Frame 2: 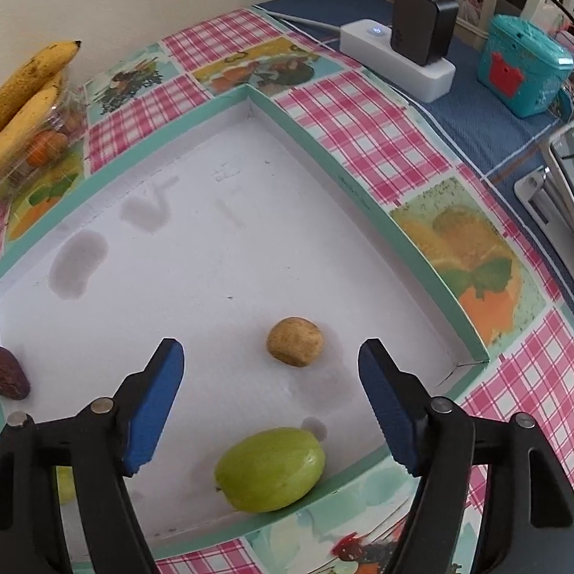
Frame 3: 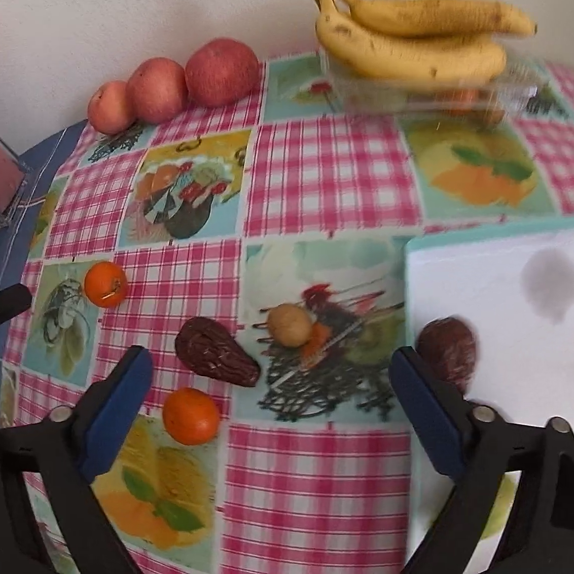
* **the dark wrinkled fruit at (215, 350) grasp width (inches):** 1.2
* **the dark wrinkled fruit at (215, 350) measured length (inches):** 1.9
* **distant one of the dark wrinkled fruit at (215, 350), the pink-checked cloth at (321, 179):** pink-checked cloth
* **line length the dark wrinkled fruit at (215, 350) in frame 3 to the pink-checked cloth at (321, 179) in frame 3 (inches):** 5.4
